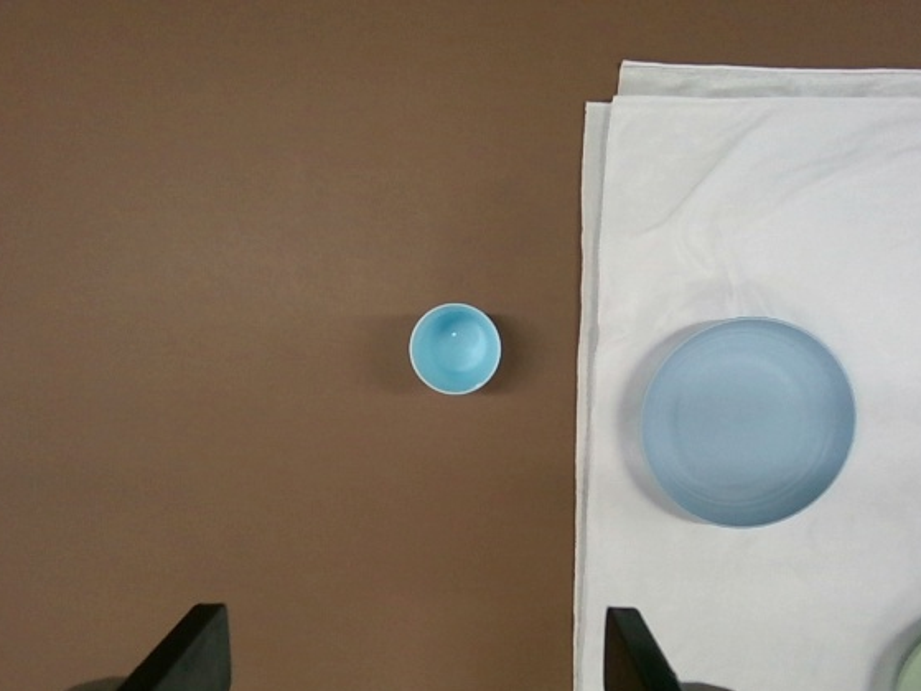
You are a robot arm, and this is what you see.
- Can I get the width of the blue plate @ (750, 404) (millimeters)? Roughly is fine.
= 197
- From where this photo was taken, how far away is the blue plate @ (750, 404) (millimeters)? Roughly is fine.
= 602
